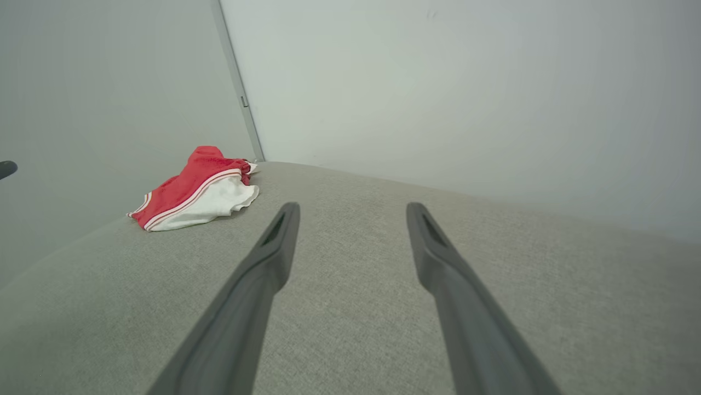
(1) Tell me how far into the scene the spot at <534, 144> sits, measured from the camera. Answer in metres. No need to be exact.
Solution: 0.46 m
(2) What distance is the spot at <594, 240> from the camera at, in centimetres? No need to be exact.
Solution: 27 cm
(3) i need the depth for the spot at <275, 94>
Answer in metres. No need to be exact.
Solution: 0.83 m
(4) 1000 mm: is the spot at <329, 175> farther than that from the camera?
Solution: no
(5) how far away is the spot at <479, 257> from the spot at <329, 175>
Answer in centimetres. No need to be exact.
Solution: 31 cm
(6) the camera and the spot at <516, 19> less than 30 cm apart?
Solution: no
